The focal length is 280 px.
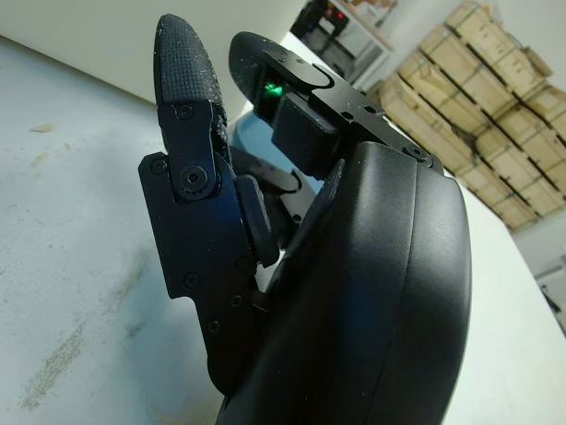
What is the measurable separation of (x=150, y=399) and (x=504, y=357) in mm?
334

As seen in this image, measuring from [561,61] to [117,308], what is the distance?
12.890ft

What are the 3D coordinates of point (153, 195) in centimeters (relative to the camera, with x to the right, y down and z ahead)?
(-3.5, -0.4, 7.4)

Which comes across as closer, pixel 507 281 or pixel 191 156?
pixel 191 156

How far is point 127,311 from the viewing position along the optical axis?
0.091 metres

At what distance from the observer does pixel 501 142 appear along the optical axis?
108.73 inches

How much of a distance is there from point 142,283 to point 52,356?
0.032 metres

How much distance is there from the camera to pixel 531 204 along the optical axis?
2815 millimetres

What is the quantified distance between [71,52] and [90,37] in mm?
13

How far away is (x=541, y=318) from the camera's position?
432 millimetres

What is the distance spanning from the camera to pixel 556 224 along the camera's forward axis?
9.273 feet

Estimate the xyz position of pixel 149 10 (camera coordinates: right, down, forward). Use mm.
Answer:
(-64, -97, 127)

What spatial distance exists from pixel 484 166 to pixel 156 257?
3.402 metres

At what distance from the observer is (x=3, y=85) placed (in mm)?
109

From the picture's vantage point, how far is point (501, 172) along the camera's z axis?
9.215 ft

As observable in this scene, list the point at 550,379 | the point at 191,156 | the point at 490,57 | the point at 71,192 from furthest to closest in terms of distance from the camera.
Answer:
the point at 490,57
the point at 550,379
the point at 71,192
the point at 191,156

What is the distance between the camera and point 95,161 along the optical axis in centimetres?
11.6

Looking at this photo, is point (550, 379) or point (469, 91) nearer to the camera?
point (550, 379)

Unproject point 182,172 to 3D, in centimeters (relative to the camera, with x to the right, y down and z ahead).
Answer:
(-2.6, -1.0, 7.1)

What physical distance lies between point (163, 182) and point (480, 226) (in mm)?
580

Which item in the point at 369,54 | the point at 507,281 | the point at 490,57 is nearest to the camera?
the point at 507,281

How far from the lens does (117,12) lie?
0.409ft

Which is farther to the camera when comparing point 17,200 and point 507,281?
point 507,281
